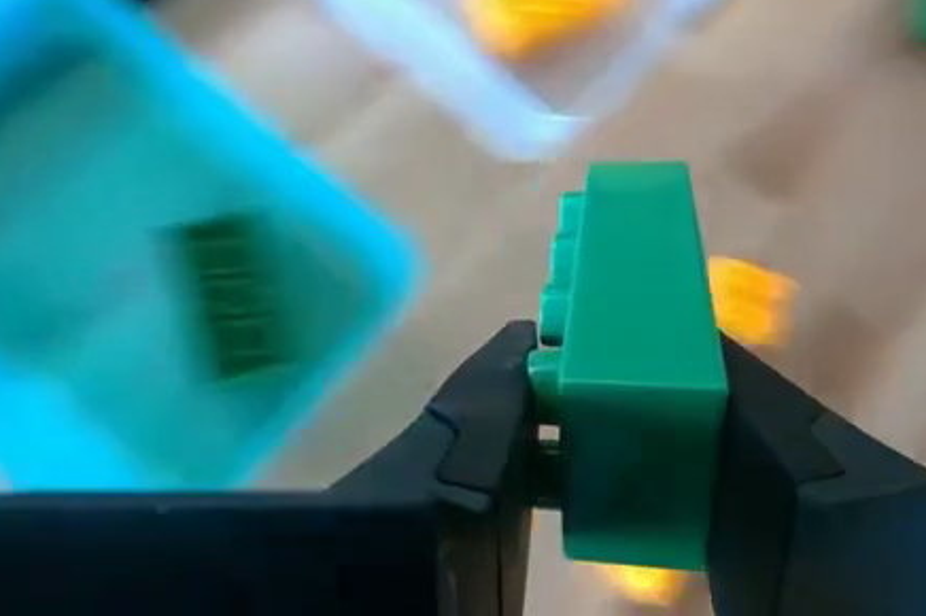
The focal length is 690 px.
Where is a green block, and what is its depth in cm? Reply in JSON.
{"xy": [631, 383], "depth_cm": 7.7}
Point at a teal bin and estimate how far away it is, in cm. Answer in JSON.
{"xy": [60, 147], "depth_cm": 27.8}
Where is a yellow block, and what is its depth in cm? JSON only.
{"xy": [536, 3], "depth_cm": 32.1}
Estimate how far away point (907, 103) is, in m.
0.381
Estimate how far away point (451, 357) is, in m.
0.288
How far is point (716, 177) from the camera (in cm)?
34.0
